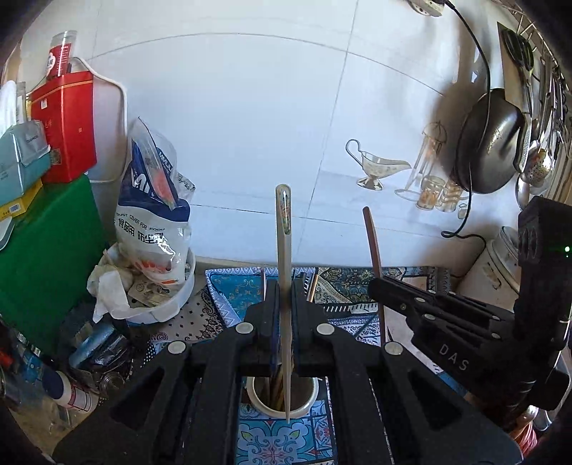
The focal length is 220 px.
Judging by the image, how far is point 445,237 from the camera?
16.78 inches

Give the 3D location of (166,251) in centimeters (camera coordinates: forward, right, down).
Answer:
(27.9, -17.1, 3.0)

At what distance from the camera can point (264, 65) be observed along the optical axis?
0.241 metres

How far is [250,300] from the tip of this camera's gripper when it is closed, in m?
0.331

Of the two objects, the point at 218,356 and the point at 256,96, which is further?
the point at 256,96

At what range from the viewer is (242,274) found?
1.428 feet

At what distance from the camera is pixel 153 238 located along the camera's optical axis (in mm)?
262

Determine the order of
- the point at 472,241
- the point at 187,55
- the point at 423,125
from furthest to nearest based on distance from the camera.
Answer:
1. the point at 472,241
2. the point at 423,125
3. the point at 187,55

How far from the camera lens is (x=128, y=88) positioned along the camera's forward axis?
229mm

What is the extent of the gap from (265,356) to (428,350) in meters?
0.087

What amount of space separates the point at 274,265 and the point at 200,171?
0.244 metres

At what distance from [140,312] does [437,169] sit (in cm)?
56.0

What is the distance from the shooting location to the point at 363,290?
50.0 cm

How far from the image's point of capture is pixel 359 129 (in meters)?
0.302

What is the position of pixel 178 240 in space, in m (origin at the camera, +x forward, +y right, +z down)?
(0.288, -0.154, 0.014)

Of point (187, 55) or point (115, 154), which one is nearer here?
point (187, 55)

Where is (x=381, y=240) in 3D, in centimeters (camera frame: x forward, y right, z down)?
(43.9, 20.3, 2.1)

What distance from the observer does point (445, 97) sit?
0.252 metres

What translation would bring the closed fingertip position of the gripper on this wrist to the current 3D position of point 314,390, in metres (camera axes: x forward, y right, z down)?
(0.096, 0.037, 0.172)

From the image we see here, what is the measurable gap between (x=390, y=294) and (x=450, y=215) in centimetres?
41.0

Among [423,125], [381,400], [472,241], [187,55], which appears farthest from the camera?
[472,241]

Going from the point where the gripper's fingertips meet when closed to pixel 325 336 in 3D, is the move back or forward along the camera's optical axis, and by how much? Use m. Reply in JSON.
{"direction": "back", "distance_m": 0.058}

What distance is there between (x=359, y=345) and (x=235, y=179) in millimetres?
324

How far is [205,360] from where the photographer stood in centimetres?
6.4

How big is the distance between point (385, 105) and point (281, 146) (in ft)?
0.589

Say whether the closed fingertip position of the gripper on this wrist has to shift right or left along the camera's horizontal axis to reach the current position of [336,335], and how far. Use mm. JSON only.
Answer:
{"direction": "right", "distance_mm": 19}

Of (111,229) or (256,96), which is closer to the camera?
(256,96)
